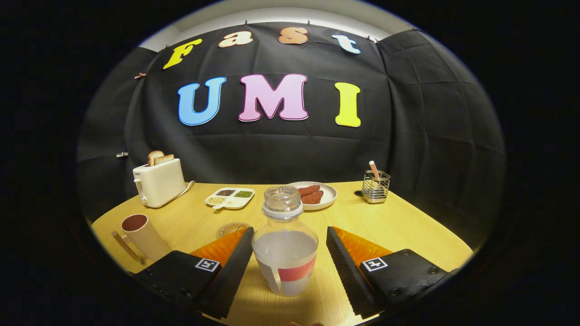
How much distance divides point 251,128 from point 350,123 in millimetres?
503

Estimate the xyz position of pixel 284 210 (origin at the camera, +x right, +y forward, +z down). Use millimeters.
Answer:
(-6, 101, 33)

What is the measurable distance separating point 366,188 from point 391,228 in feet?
0.697

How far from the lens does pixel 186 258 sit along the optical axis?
0.060 metres

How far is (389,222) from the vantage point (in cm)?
29.1

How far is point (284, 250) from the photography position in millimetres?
100

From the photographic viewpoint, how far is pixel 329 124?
0.691 m

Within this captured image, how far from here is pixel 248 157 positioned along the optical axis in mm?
684

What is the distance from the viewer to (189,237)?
229 mm

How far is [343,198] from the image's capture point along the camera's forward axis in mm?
448

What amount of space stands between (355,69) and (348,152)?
1.987ft

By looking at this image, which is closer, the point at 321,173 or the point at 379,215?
the point at 379,215

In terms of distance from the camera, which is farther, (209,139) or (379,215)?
(209,139)

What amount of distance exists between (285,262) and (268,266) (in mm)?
21

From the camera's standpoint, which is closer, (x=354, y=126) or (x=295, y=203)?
(x=295, y=203)

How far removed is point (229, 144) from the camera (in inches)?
26.02

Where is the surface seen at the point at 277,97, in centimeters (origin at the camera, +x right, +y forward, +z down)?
(-7.5, 63.4, -39.8)

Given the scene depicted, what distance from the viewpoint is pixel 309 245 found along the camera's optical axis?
0.108 metres

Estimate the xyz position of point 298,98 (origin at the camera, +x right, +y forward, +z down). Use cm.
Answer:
(2.3, 64.7, -39.1)

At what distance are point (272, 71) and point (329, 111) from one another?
38.7cm

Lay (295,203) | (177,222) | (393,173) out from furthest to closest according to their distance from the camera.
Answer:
(393,173)
(177,222)
(295,203)

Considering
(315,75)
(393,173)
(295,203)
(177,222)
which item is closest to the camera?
(295,203)

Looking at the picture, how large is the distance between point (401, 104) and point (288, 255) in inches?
40.61
